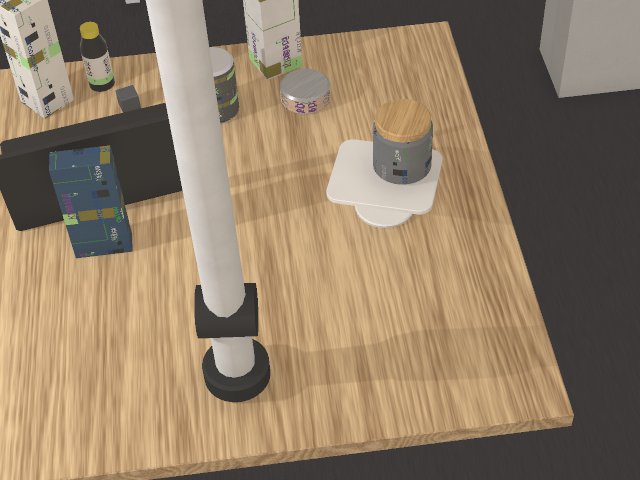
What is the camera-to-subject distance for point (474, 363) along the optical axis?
1567 mm

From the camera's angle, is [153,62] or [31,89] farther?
[153,62]

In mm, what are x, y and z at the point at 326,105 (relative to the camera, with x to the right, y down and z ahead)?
(11, -227, 1924)

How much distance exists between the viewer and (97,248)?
1.712m

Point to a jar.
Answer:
(402, 141)

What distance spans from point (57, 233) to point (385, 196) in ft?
1.675

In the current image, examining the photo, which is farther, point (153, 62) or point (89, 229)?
point (153, 62)

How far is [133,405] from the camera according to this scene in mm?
1543

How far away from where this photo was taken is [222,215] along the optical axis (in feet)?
4.223

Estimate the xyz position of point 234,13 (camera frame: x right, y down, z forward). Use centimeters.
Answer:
(-25.0, -66.1, 332.6)

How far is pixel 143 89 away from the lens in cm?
197.7

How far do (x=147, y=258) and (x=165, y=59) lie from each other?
25.68 inches

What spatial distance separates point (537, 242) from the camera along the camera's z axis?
2693mm

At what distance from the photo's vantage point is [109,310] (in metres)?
1.654

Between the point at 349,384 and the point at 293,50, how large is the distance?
2.205ft

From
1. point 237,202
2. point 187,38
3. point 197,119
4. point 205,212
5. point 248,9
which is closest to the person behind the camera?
point 187,38

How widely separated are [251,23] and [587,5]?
3.881 ft

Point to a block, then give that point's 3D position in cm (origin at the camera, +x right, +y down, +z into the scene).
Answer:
(128,99), at (-32.2, -23.6, 191.8)

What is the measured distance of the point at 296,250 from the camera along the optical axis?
5.633ft
